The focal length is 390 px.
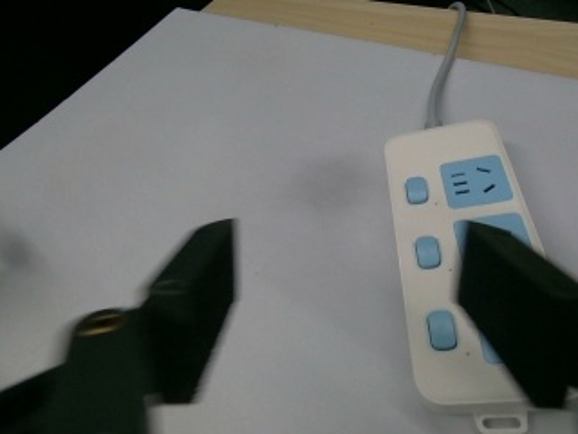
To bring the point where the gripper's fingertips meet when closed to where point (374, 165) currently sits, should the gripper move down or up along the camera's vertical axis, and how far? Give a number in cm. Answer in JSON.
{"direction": "up", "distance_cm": 4.6}

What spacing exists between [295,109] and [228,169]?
0.080 m

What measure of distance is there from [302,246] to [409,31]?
0.245 m

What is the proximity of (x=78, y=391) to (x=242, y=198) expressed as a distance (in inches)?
10.22

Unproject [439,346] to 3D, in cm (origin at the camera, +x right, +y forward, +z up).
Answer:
(6.8, 17.4, -5.9)

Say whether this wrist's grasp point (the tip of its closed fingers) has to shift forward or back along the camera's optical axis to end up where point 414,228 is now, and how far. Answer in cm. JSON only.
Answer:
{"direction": "forward", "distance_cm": 10.1}

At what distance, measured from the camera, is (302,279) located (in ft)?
0.827

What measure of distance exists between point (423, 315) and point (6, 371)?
11.77 inches

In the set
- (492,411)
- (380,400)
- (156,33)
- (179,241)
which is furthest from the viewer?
(156,33)

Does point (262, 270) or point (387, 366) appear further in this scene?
point (262, 270)

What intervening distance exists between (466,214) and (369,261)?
6.5 centimetres

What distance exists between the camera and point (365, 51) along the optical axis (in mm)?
362

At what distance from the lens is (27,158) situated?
1.502ft

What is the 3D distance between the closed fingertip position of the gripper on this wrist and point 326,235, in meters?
0.153

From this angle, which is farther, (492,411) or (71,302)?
(71,302)

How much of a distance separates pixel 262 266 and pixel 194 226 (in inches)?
2.97

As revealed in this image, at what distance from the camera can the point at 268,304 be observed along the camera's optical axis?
0.823ft

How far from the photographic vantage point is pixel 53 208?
1.269ft

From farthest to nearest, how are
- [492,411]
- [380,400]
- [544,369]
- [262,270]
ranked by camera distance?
[262,270], [380,400], [492,411], [544,369]

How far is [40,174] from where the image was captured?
42.9 cm

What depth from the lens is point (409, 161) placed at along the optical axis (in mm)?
240

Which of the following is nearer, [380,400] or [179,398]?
[179,398]

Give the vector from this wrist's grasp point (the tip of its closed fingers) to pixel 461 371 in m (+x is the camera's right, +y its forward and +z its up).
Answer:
(0.061, 0.054, -0.059)

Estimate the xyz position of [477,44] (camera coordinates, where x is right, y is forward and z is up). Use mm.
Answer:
(162, 327, 148)

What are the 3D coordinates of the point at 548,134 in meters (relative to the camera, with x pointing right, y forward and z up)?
(0.172, 0.251, 0.055)

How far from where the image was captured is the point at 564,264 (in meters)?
0.204

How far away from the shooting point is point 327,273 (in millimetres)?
248
